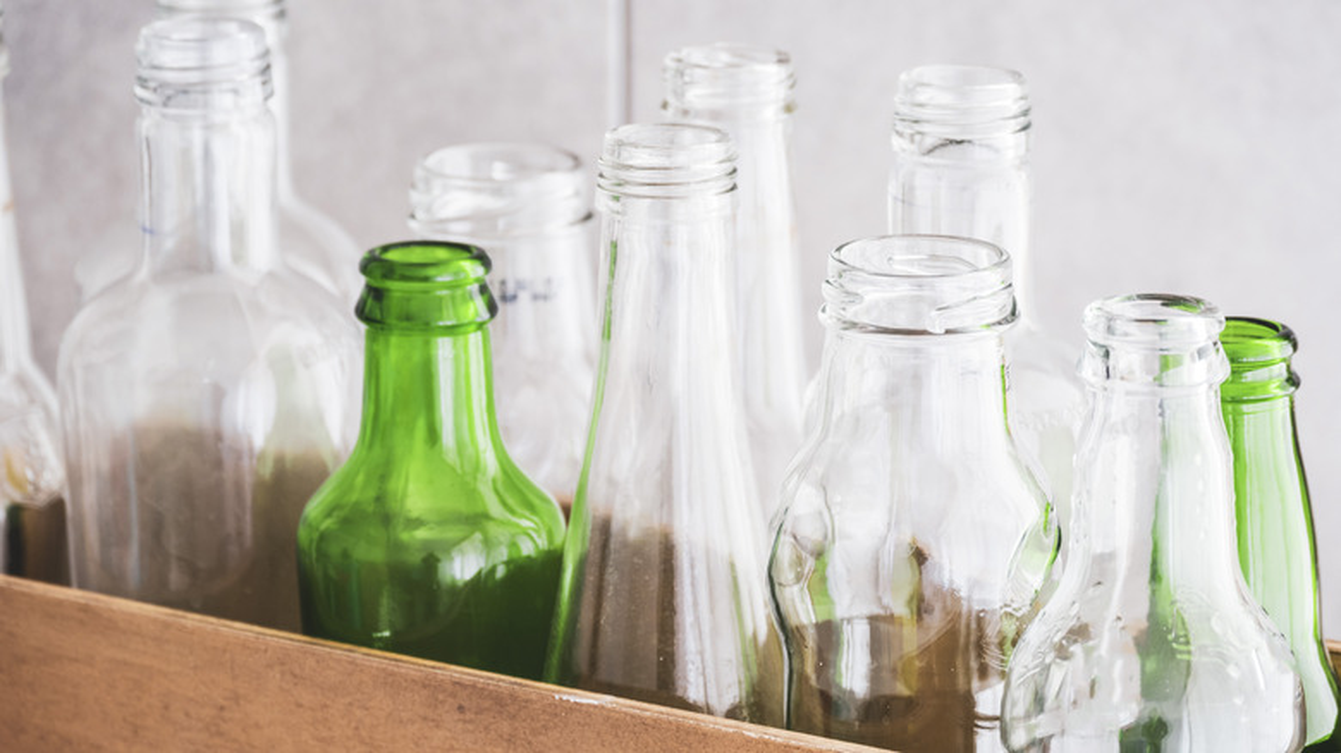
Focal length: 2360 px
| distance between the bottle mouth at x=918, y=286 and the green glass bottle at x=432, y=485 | 12.3cm. |
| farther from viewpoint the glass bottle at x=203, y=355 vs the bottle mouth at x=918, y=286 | The glass bottle. |
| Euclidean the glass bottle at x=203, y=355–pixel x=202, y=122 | 5.3cm. |
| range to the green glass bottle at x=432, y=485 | 50.4cm. |
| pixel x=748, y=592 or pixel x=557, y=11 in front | Pixel x=748, y=592. |
